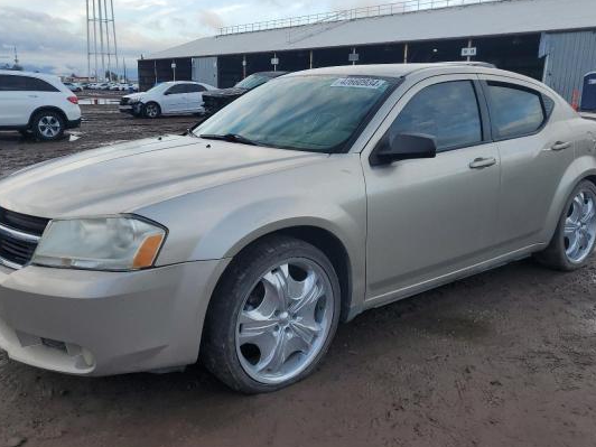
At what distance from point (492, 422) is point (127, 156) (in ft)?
8.04

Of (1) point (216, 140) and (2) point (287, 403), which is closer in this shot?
(2) point (287, 403)

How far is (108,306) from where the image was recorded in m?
2.46

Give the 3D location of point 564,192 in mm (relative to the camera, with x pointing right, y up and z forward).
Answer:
(2028, 239, 4542)

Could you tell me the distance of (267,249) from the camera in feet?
9.38

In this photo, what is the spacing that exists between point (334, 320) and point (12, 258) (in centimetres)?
163

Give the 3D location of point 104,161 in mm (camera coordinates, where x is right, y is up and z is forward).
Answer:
(-1101, 351, 3382)

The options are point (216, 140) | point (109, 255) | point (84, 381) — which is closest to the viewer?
point (109, 255)

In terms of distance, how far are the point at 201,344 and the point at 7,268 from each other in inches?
38.1

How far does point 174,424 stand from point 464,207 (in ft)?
7.08

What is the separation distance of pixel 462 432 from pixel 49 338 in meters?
1.88

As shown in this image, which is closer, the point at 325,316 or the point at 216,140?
the point at 325,316

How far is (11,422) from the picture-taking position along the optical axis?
271 centimetres

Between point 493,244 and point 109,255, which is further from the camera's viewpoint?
point 493,244

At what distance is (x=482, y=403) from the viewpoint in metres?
2.94

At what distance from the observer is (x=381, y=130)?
3.39 metres

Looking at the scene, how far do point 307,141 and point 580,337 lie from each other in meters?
2.11

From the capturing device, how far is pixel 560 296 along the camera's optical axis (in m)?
4.42

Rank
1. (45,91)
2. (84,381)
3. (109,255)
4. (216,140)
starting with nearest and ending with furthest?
(109,255) < (84,381) < (216,140) < (45,91)

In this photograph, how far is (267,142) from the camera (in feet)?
11.8

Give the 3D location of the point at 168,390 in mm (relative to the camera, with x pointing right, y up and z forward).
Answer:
(-660, -851, 3015)

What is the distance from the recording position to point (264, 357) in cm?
298

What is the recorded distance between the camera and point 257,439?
8.61 ft
